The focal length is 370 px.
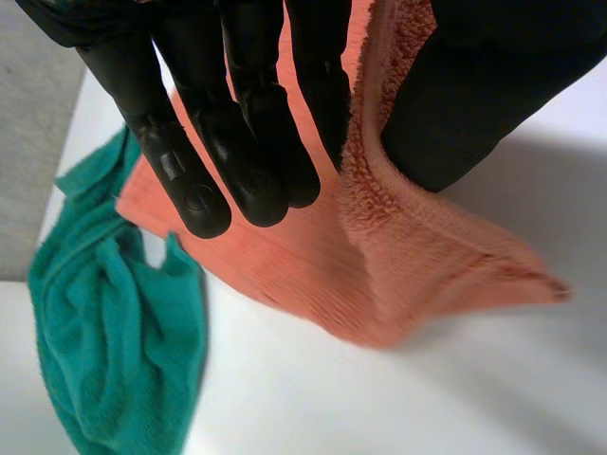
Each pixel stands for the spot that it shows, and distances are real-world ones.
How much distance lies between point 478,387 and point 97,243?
1.109 ft

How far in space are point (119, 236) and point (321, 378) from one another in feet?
0.819

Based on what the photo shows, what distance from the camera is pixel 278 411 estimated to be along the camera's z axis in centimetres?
21.7

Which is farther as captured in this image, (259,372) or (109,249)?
(109,249)

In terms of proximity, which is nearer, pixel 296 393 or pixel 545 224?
pixel 545 224

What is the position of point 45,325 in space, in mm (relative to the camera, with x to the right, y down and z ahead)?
(-232, 85, 331)

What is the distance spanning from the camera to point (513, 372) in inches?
5.82

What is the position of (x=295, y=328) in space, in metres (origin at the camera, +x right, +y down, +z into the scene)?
(-0.005, 0.058, 0.219)

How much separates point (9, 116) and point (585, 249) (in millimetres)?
780

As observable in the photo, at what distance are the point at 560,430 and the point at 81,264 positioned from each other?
0.366 m

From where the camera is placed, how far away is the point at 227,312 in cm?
26.0

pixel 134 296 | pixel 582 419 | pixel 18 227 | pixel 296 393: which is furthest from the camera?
pixel 18 227

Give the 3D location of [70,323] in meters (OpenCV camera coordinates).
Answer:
(-0.202, 0.081, 0.320)

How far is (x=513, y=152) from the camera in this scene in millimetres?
160

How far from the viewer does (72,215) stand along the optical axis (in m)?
0.378

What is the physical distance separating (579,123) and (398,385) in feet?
0.448

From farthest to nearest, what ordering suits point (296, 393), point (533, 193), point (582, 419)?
point (296, 393) > point (533, 193) > point (582, 419)

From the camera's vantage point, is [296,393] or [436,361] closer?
[436,361]

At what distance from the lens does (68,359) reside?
313 millimetres

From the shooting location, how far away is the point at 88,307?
0.314 m

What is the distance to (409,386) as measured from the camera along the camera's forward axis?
171mm

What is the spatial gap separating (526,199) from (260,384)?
17.9cm

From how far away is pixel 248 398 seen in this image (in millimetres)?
235
